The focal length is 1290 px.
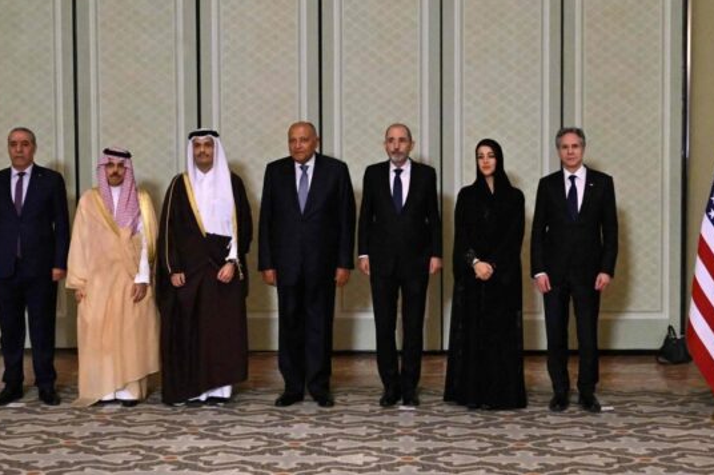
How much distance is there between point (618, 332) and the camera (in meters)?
9.29

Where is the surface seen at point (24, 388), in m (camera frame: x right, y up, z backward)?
(-2.03, -0.92, -7.88)

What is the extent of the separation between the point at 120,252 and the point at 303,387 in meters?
1.32

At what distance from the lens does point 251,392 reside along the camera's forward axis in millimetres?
7803

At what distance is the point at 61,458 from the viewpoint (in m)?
6.08

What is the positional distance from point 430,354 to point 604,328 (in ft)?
4.15

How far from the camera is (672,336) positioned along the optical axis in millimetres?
9021

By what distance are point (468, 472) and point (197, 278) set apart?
235 centimetres

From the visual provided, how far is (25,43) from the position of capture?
365 inches

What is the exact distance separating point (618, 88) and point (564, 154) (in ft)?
7.06

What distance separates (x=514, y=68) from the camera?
30.3 feet

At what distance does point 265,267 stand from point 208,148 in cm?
76

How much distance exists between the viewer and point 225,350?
738 centimetres

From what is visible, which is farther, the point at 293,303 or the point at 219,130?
the point at 219,130

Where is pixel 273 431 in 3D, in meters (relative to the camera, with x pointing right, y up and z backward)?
(-0.43, -1.00, -6.66)

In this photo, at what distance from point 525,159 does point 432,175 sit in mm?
1934

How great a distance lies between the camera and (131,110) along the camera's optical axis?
9297 mm

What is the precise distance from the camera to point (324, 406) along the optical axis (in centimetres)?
735

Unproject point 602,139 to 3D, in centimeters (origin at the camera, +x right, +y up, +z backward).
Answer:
(176, 70, -922)

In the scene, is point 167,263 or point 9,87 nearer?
point 167,263
